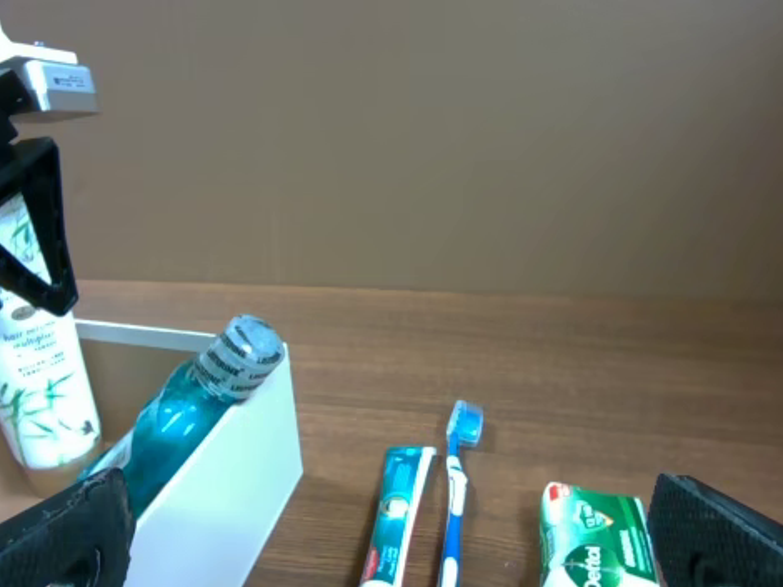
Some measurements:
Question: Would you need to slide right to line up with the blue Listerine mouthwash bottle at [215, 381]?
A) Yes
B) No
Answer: B

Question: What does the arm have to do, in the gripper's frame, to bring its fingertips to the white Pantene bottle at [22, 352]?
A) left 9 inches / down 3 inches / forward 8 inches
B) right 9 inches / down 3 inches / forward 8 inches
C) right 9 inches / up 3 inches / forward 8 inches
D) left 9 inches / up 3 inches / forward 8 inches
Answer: A

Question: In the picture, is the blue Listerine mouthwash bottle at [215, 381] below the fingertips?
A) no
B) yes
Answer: A

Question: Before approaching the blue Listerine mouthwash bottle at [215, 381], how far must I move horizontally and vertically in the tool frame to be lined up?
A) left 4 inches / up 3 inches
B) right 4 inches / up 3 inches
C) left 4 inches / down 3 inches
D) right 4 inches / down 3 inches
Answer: C

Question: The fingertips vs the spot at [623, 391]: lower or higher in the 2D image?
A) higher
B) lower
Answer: B

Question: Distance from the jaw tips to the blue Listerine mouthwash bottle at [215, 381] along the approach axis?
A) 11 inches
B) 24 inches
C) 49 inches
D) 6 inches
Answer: D

